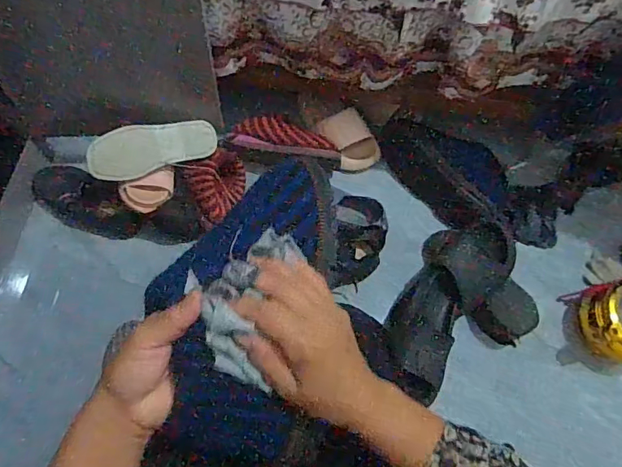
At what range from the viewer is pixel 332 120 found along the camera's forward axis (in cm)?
94.8

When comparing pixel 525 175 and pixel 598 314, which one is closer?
pixel 598 314

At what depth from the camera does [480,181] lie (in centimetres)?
93.8

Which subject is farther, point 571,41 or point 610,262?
point 610,262

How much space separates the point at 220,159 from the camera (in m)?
0.860

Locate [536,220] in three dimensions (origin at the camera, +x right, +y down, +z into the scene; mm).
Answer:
(447, -25, 949)

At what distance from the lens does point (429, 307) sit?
816 millimetres

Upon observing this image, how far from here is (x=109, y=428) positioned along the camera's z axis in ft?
1.096

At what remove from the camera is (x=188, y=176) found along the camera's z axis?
2.805 ft

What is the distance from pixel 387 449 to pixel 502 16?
60.9 cm

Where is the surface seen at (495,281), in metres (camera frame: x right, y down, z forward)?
(0.339, 0.088, 0.875)

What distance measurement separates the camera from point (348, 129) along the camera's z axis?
95.1 cm

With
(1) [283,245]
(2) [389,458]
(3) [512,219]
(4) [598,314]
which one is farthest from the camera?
(3) [512,219]

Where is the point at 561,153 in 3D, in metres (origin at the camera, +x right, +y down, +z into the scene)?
(0.484, -0.155, 0.928)

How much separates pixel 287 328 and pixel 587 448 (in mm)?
785

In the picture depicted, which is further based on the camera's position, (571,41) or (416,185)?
(416,185)

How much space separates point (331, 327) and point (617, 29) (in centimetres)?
67.4

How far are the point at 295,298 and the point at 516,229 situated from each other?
728mm

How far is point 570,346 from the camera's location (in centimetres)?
89.0

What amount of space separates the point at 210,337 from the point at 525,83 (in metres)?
0.748

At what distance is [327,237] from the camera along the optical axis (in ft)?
2.958

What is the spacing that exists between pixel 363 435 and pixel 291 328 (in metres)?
0.094

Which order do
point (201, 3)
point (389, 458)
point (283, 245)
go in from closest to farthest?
point (389, 458) < point (283, 245) < point (201, 3)
